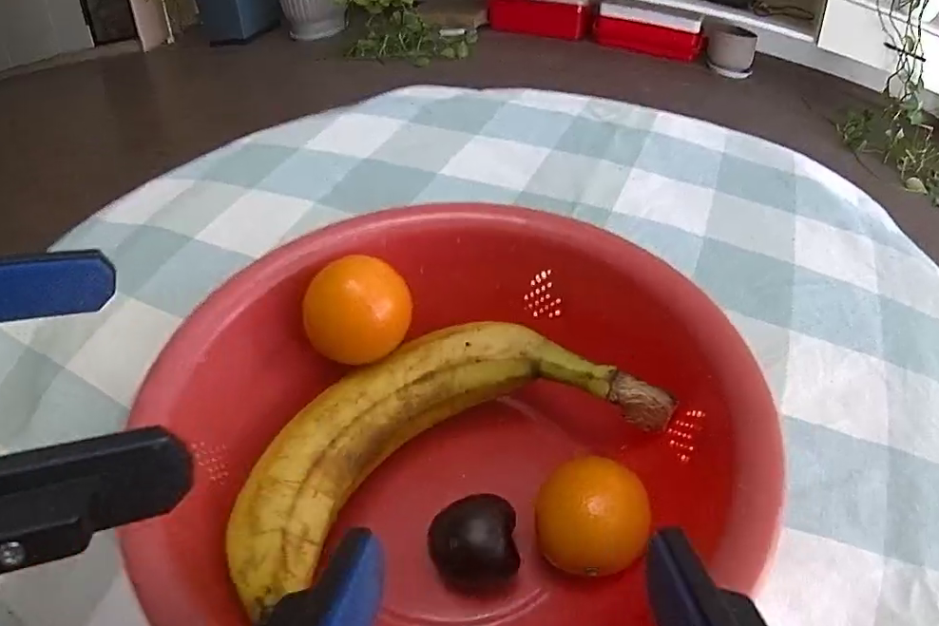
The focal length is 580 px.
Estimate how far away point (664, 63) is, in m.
1.623
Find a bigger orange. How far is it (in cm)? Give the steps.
Pixel: (356, 308)
Edge pixels: (357, 253), (357, 367)
Size in pixels = 367 - 253 = 114 px
True size ≈ 3.9 cm
Distance from the camera = focal length × true size / size in pixels = 580 × 3.9 / 114 = 19.8 cm
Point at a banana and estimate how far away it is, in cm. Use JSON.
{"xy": [378, 436], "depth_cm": 19.2}
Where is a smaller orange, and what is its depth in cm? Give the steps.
Pixel: (592, 514)
Edge pixels: (592, 455), (592, 578)
Size in pixels = 578 - 455 = 123 px
True size ≈ 3.7 cm
Distance from the camera = focal length × true size / size in pixels = 580 × 3.7 / 123 = 17.4 cm
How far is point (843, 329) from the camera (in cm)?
25.7
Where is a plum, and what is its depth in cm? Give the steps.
Pixel: (473, 545)
Edge pixels: (428, 551), (515, 541)
Size in pixels = √((515 - 428)² + (551 - 541)²) = 88 px
True size ≈ 2.7 cm
Distance from the camera = focal length × true size / size in pixels = 580 × 2.7 / 88 = 17.8 cm
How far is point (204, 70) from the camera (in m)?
1.780
